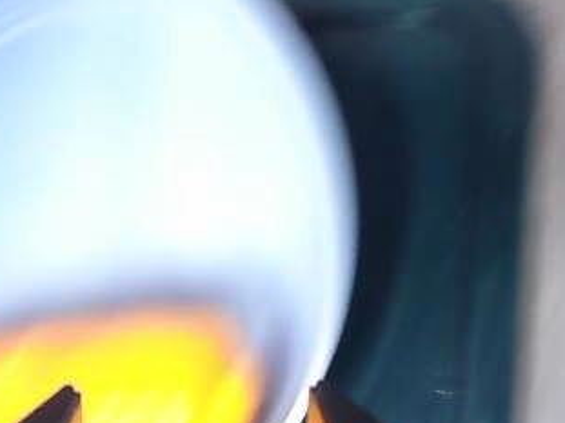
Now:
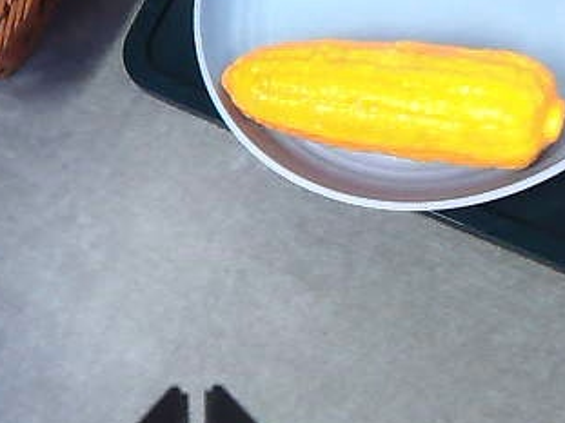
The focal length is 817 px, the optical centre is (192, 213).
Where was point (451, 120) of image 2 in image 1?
out of view
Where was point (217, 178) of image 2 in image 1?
out of view
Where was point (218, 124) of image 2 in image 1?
out of view
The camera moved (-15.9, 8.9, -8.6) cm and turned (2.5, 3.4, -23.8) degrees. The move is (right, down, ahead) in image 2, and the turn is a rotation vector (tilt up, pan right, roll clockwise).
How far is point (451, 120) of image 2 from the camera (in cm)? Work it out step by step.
Match in image 1: out of view, so can't triangulate
Depth by eye ≈ 29.9 cm
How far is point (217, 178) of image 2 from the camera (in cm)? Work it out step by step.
Match in image 1: out of view, so can't triangulate
Depth by eye ≈ 38.2 cm
